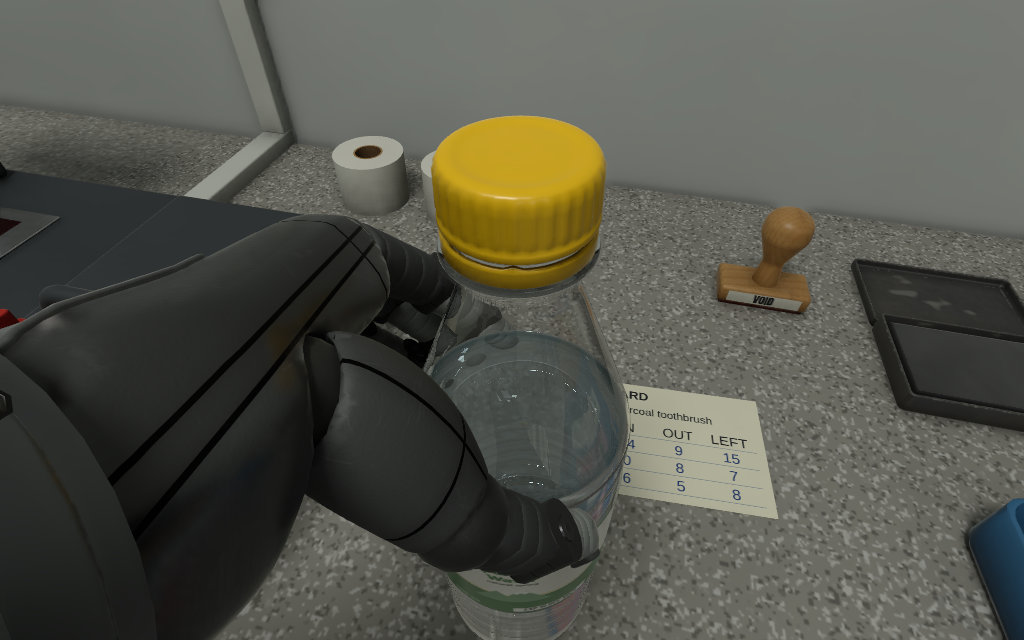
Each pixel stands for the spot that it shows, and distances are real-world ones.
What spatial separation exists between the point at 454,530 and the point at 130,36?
650 mm

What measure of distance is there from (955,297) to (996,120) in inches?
5.46

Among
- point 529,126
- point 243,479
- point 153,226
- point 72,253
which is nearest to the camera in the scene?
point 243,479

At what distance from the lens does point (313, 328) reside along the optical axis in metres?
0.08

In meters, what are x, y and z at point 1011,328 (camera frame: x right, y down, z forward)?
(0.352, 0.006, 0.373)

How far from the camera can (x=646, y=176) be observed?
49.7 cm

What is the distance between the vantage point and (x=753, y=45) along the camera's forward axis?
0.40 metres

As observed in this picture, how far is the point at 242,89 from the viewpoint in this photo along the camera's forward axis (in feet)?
1.75

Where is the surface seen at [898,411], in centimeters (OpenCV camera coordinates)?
(23.7, 5.6, 32.5)

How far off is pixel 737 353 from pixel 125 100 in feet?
2.19

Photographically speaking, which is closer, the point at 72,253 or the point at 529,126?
the point at 529,126

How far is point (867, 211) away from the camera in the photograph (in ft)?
1.55

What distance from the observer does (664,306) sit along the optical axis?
1.276 feet

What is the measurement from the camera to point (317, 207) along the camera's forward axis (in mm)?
475

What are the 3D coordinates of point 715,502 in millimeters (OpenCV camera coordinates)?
(108, 97, 282)

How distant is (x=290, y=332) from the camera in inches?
2.84

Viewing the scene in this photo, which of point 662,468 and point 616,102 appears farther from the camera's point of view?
point 616,102

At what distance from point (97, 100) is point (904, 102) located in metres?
0.78

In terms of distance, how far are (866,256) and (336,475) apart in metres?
0.48

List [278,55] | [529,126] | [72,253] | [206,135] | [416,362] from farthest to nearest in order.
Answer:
[206,135], [278,55], [72,253], [416,362], [529,126]

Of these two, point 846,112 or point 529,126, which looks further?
point 846,112

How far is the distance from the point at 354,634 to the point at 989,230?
0.57m

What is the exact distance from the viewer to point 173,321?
0.197 feet
